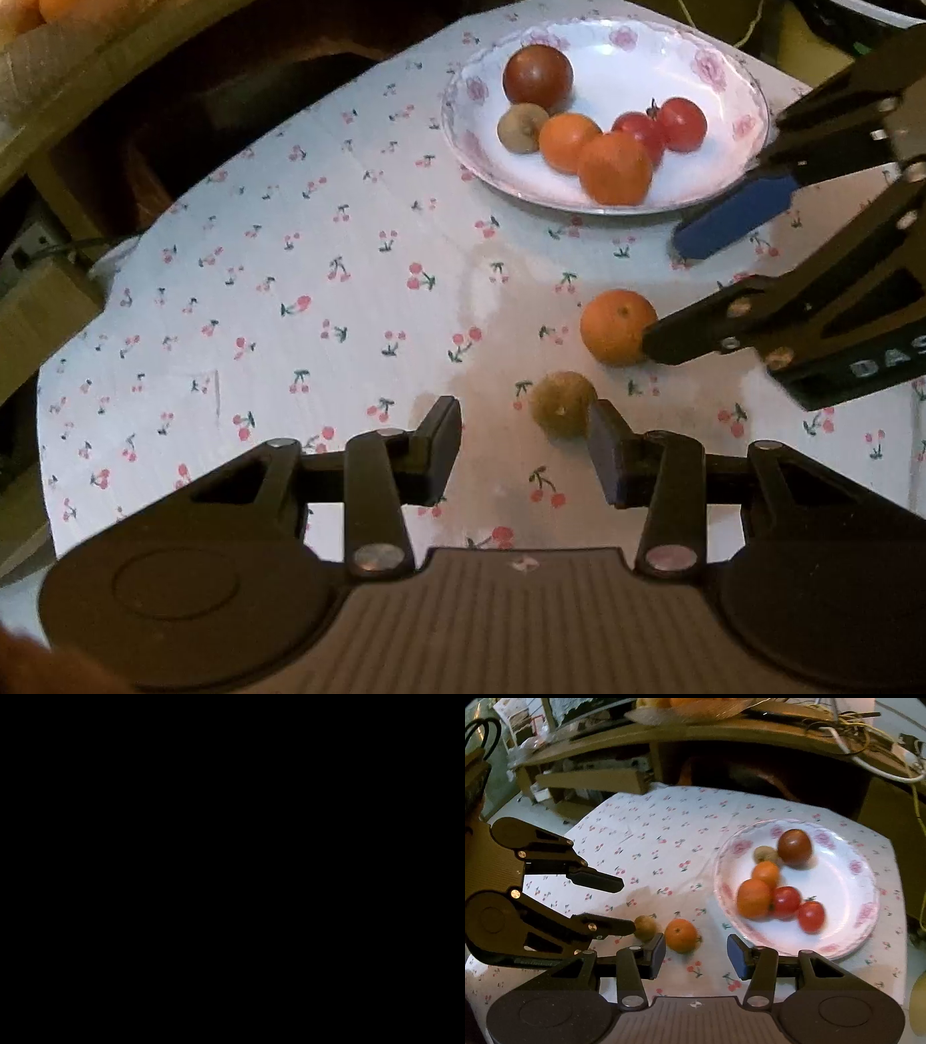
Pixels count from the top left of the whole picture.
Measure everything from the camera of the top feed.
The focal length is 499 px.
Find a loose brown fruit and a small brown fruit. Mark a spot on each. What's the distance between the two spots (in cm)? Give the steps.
Loose brown fruit: at (563, 402), depth ≈ 17.6 cm
Small brown fruit: at (521, 128), depth ≈ 24.7 cm
Difference across the image ≈ 12.6 cm
Depth difference = 24.7 - 17.6 = 7.1 cm
Total distance = √(difference across the image² + depth difference²) = √(12.6² + 7.1²) = 14.5 cm
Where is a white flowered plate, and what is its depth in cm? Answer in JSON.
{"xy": [720, 97], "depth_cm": 26.5}
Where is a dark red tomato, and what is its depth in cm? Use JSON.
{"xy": [539, 77], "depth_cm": 25.4}
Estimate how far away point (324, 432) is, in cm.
19.6
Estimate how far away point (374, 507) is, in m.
0.073
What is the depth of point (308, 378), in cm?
21.1
